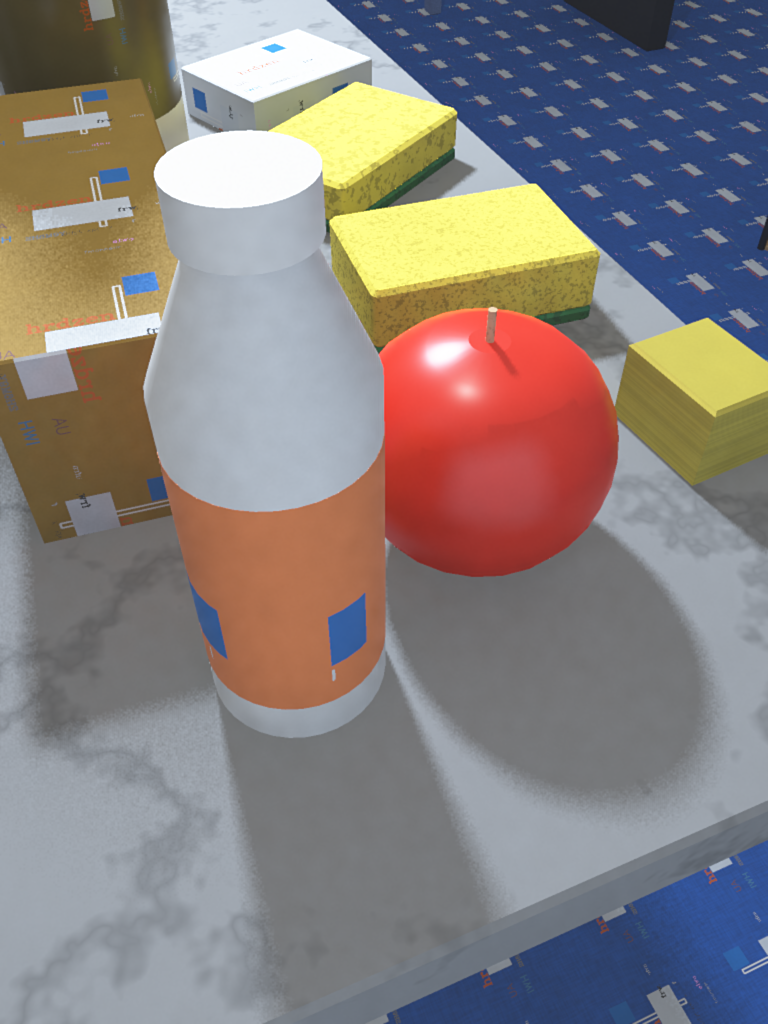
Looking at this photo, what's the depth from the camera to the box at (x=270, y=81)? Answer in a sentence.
The z-distance from the camera to the box at (x=270, y=81) is 51.3 cm.
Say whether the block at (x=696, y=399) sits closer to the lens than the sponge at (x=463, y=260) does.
yes
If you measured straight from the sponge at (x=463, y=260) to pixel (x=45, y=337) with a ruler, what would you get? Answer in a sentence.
Pixel (x=45, y=337) lies at a distance from the sponge at (x=463, y=260) of about 17.6 cm.
